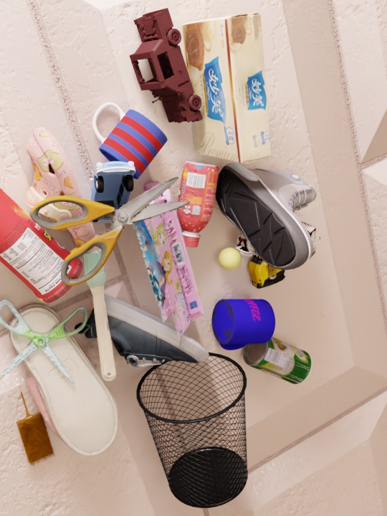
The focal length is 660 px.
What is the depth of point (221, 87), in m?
0.969
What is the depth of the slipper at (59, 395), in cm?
106.1
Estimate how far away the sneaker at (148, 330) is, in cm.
108.9
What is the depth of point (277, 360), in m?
1.198
